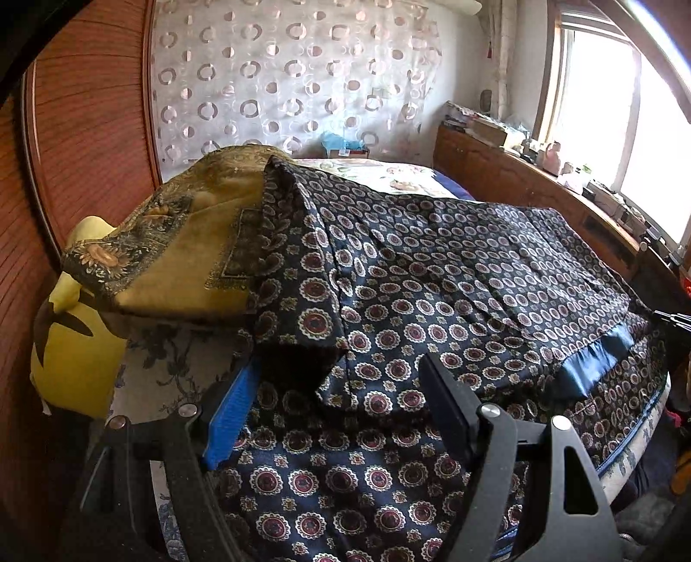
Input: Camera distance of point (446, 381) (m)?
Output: 0.087 m.
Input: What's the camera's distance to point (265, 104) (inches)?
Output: 58.4 in.
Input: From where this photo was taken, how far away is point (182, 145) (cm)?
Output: 148.5 cm.
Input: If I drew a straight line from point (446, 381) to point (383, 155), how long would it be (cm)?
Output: 219.5 cm.
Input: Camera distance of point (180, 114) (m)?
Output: 1.327 m.
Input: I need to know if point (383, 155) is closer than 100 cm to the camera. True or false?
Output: False.
